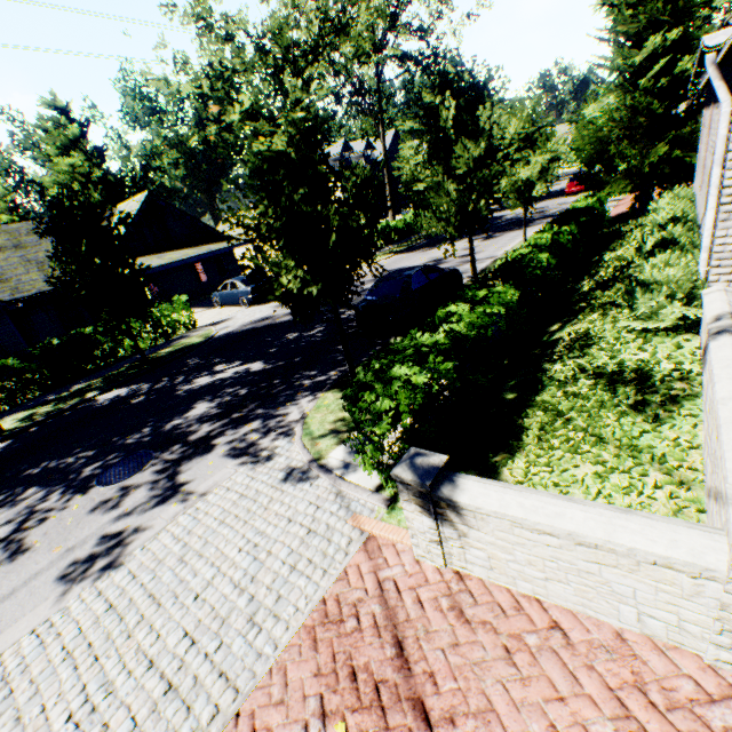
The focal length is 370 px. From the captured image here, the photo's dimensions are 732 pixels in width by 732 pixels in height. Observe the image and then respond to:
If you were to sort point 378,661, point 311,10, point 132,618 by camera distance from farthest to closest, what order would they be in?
point 311,10 → point 132,618 → point 378,661

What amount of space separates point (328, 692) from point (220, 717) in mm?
1100

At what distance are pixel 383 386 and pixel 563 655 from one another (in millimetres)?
3262

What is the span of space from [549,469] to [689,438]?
1605 mm

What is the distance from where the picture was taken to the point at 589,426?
506 cm

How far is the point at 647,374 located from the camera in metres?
5.36

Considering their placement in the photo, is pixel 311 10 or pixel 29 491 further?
pixel 311 10

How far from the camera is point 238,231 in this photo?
123 ft

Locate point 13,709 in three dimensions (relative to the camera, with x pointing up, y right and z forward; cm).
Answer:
(-365, -375, 389)

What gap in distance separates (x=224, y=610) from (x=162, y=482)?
3.64m

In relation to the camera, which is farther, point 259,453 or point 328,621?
point 259,453

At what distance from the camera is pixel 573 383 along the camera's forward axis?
5934mm

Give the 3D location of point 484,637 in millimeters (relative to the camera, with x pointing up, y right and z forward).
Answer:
(-2458, 1071, 3312)

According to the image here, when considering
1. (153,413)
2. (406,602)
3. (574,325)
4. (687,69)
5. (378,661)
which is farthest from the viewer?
(687,69)

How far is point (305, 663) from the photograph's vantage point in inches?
144

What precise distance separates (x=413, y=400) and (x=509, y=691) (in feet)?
9.37

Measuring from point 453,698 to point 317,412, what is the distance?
568 centimetres

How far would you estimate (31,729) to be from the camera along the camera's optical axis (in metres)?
3.68

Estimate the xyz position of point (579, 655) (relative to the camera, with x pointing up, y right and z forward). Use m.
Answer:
(-2.34, 1.72, 2.95)

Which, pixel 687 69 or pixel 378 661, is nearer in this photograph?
pixel 378 661

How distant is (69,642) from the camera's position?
14.6 ft

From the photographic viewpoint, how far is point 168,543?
5605 millimetres

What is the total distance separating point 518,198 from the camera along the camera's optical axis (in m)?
19.0
